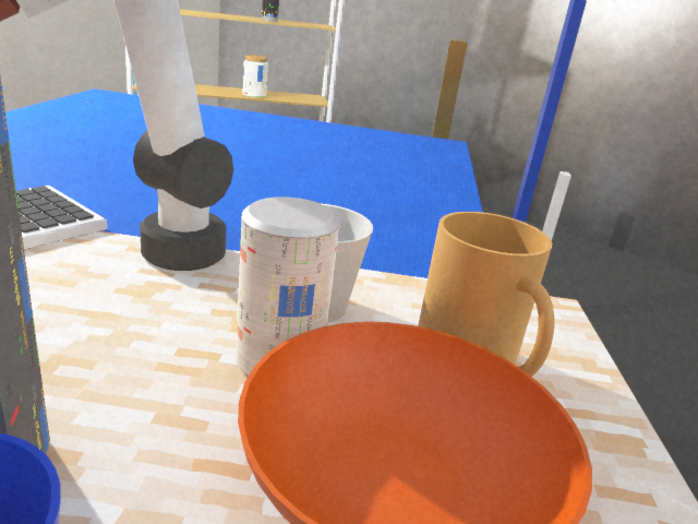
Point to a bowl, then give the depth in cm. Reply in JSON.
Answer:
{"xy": [408, 432], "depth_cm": 37.4}

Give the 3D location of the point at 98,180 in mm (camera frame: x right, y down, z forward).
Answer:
(-332, -108, 738)

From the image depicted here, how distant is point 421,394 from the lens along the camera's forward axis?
1.296 ft

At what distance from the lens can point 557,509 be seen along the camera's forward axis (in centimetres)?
29.8

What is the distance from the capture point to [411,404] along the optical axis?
1.284 feet

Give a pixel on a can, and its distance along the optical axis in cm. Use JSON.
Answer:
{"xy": [283, 273], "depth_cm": 36.2}

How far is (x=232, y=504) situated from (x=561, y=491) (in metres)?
0.18

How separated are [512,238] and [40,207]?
481 millimetres

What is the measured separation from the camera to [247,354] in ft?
1.31

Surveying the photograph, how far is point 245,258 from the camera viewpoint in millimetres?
372

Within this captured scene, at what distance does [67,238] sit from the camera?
57.0 cm

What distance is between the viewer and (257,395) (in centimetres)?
33.5

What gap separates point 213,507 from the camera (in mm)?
306

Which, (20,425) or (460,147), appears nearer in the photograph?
(20,425)

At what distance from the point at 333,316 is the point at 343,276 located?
0.04 metres

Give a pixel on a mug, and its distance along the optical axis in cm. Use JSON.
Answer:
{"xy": [490, 285], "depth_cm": 39.3}

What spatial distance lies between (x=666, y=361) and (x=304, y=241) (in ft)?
7.43

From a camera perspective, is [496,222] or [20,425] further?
[496,222]

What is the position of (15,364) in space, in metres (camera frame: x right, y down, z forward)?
(-0.160, 0.049, 0.266)
